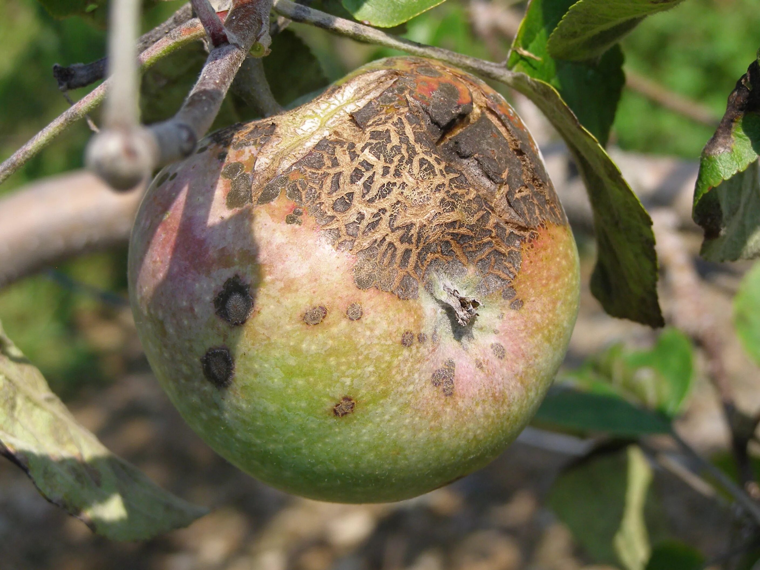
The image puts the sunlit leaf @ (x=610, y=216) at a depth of 20.0 cm.
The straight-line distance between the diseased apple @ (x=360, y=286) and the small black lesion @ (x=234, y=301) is 1.9 cm.
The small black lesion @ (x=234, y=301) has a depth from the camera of 17.0 cm.
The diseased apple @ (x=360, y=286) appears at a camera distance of 16.9 cm.
